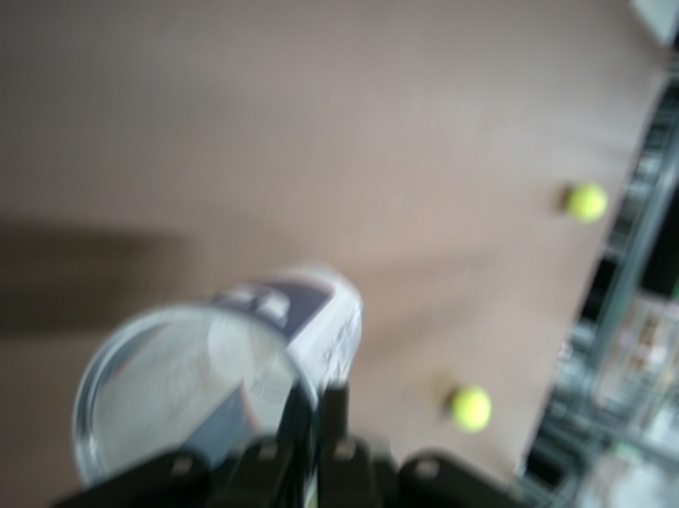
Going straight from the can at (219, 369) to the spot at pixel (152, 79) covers 8.2 inches.
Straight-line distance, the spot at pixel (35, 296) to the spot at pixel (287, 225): 8.2 inches.
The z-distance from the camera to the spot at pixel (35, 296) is 12.5 inches.
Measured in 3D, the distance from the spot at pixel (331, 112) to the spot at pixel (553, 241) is 27.4 inches.
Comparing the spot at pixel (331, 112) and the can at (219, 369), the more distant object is the spot at pixel (331, 112).
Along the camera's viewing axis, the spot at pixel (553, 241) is 38.6 inches out.
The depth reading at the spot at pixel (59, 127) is 11.6 inches.
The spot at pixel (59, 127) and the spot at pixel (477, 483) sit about 11.8 inches from each other.
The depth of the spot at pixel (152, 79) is 12.8 inches.
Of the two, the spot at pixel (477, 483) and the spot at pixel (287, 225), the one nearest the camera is the spot at pixel (477, 483).
